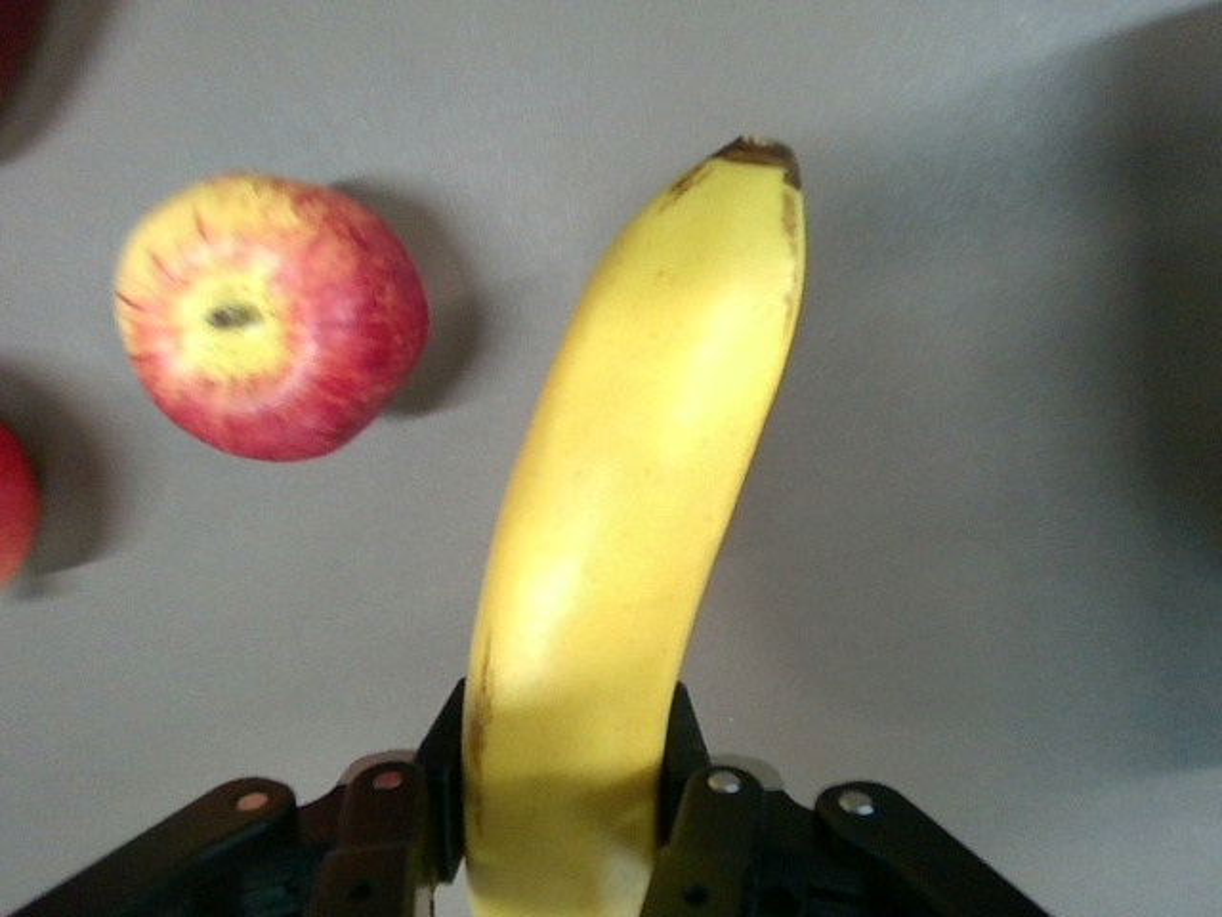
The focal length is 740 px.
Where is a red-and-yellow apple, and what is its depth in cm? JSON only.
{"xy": [270, 316], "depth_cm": 17.7}
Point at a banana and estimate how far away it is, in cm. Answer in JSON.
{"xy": [631, 518], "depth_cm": 11.1}
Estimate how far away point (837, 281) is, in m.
0.228
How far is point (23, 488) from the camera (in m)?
0.238
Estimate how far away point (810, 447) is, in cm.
24.4
